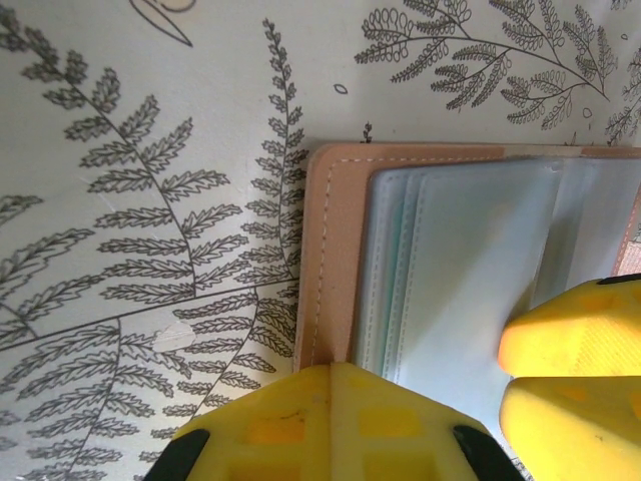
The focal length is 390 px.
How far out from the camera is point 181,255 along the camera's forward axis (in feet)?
0.226

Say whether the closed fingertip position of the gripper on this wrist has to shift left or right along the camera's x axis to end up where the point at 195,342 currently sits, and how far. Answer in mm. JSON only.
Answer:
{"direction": "left", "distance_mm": 27}

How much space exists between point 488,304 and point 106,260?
10.0 cm

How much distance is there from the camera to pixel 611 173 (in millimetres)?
142

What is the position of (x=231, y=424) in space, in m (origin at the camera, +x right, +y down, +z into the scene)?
(-0.016, 0.031, 0.066)

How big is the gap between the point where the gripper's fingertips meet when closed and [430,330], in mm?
30

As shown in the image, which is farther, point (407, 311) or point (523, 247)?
point (523, 247)

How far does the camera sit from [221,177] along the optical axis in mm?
69

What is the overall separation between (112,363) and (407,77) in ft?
0.266

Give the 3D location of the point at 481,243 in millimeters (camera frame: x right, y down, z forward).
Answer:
(42, 0, 105)

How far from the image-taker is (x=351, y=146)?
76 mm

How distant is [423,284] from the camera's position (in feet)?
0.314

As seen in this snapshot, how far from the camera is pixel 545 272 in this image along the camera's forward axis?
135 millimetres

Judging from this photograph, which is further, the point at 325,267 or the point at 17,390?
the point at 325,267

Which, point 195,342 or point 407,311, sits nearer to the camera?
point 195,342

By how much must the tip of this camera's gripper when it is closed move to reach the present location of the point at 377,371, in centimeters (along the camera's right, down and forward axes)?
(1.1, -0.2, 0.3)

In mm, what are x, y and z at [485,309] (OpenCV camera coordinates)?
(48, 20, 115)

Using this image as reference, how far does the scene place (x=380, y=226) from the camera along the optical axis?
0.083 metres

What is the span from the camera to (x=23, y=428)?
0.206 ft

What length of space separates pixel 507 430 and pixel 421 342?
0.028 m

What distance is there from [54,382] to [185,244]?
3.1 centimetres

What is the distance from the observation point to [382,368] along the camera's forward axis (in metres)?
0.097

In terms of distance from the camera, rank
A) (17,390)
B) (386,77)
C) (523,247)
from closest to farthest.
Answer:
(17,390) < (386,77) < (523,247)

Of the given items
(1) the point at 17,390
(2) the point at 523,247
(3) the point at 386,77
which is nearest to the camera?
(1) the point at 17,390

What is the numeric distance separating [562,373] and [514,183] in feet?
0.190

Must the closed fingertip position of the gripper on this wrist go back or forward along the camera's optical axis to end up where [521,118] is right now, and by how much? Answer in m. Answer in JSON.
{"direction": "forward", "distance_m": 0.018}

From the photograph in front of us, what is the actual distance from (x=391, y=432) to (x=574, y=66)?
119 mm
